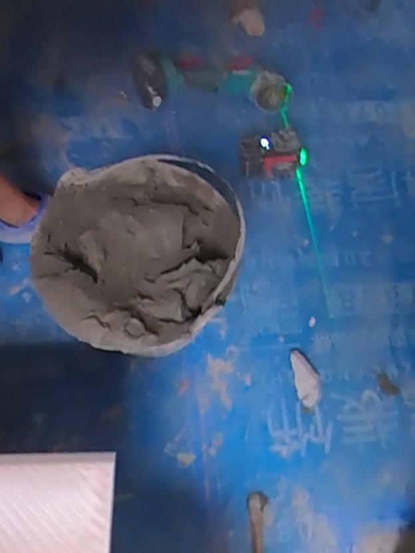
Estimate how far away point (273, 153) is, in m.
0.923
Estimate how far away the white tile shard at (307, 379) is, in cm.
83.8
